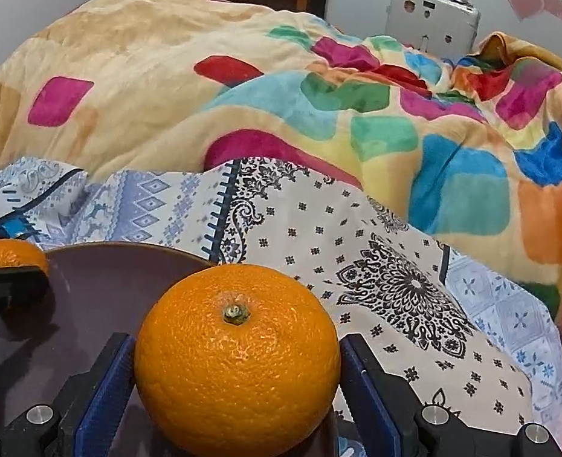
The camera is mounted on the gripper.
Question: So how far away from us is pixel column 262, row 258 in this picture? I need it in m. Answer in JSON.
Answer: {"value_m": 0.257}

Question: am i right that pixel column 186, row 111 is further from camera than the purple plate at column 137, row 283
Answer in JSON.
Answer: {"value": true}

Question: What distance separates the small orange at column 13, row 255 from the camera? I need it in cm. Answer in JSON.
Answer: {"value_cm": 13.2}

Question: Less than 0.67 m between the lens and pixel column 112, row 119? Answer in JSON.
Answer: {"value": true}

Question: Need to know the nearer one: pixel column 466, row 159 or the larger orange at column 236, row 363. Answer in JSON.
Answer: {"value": "larger orange at column 236, row 363"}

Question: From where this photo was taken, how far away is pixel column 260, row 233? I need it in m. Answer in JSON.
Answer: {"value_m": 0.266}

